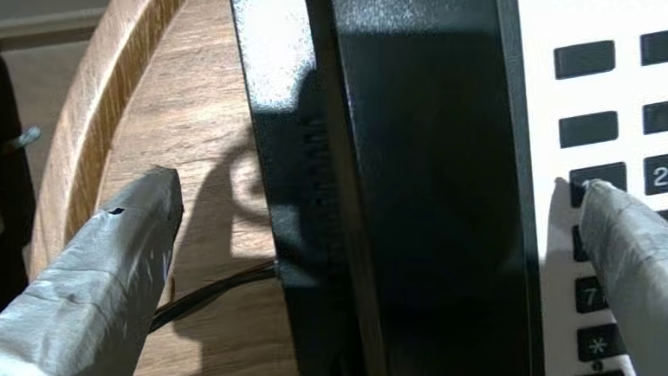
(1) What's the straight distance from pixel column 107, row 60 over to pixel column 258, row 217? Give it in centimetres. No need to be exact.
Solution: ~7cm
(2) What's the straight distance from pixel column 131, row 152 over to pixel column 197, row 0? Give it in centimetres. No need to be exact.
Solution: ~5cm
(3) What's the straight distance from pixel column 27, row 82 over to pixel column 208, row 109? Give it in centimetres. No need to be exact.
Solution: ~71cm
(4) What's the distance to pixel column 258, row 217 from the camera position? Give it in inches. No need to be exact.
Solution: I'd say 8in.
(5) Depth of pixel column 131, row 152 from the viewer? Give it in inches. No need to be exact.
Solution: 8in, roughly.
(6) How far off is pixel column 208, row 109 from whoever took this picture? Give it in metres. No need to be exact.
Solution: Around 0.19m.
